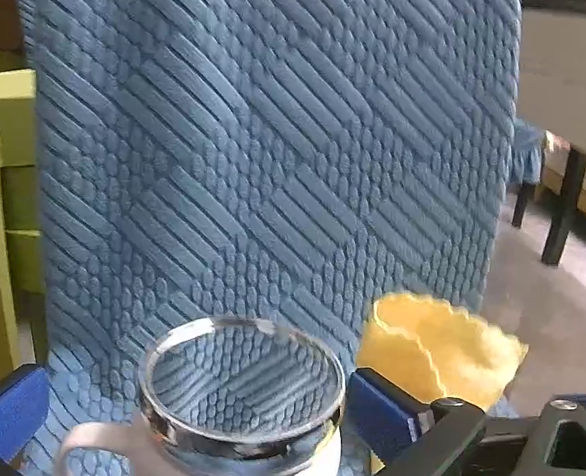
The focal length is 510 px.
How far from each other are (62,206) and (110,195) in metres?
0.03

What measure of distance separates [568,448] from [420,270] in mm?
293

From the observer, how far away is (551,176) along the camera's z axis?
1.79 metres

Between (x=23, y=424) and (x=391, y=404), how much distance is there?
0.273ft

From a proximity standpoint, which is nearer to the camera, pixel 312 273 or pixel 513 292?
pixel 312 273

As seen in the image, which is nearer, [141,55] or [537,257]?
[141,55]

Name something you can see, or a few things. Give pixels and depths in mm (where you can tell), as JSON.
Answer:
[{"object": "yellow cloth", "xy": [440, 358], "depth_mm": 268}, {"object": "white cup", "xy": [201, 448]}, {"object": "blue bumpy cover", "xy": [269, 97], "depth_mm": 318}]

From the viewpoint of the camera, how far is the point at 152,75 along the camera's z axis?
0.951 ft

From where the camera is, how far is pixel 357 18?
0.32 metres

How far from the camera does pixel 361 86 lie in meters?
0.33

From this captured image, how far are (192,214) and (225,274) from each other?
0.05 metres

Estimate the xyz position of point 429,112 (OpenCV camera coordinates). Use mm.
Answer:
(97, -86, 344)

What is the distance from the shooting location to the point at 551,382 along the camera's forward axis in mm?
1058

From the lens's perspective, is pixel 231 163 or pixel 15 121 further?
pixel 15 121

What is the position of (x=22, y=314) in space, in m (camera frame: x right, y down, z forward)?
(-0.264, 0.076, 0.453)

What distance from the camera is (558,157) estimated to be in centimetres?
172.8

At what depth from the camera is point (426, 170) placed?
1.163 ft

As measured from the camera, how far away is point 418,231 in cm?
36.6
